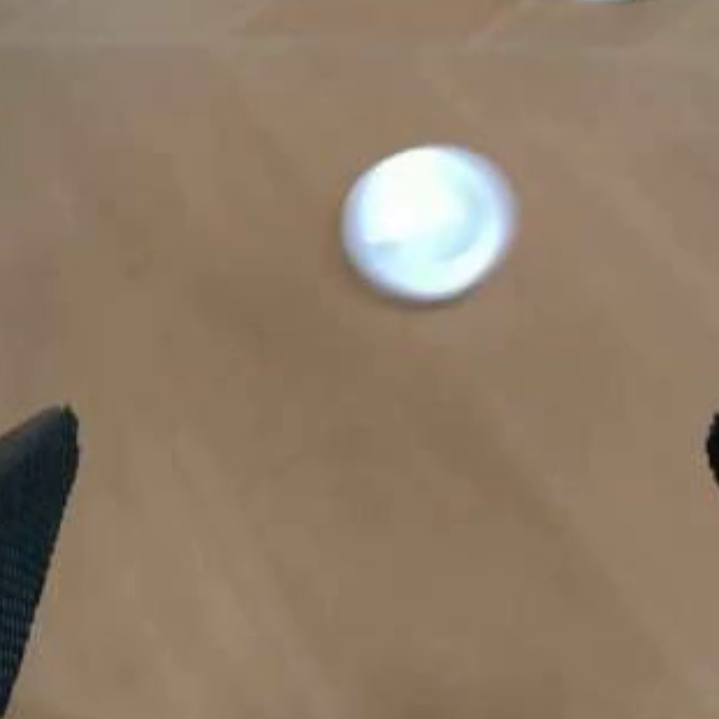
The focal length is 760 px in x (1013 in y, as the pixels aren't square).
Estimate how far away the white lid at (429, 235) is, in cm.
44.1
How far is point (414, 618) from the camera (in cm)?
37.5
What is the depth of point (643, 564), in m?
0.368
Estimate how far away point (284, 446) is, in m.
0.429
